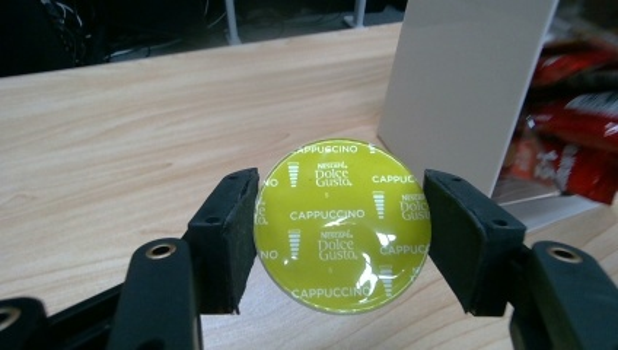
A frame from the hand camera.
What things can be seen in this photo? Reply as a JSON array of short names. ["coffee capsule", "black gripper fingers", "wooden tabletop", "white box or panel", "red packets"]
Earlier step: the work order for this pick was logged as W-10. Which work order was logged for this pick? The work order logged for this pick was W-10.
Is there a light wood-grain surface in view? Yes, a light wood-grain surface is in view.
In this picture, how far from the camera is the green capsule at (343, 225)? about 9 cm
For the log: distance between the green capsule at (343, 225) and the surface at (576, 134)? about 12 cm
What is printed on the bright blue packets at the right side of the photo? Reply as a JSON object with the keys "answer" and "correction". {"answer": null, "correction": "The packets at the right side are red, not bright blue."}
